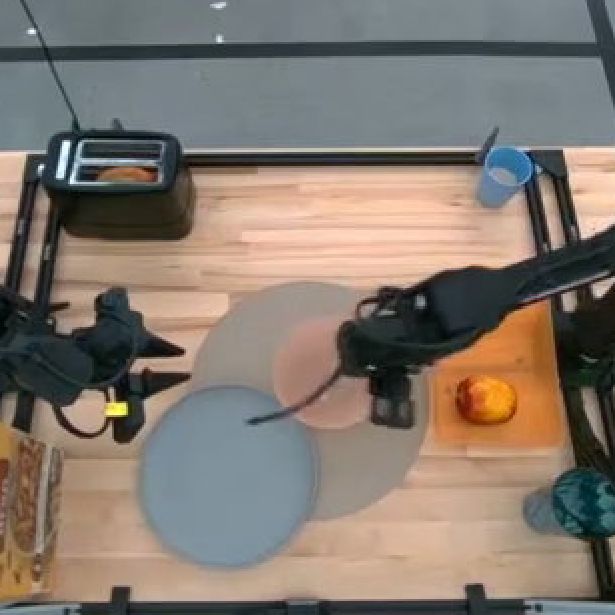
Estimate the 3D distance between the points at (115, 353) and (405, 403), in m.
0.352
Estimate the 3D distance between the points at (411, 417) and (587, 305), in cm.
32.6
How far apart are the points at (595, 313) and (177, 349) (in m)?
0.576
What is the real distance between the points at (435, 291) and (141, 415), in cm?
33.7
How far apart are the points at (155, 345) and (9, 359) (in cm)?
18.3
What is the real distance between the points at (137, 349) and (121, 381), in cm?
6.1
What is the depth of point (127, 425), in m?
0.670
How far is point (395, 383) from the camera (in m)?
0.796
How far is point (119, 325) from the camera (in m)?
0.676
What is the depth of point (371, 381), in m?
0.817
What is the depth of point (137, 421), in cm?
67.2
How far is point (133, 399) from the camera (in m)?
0.684
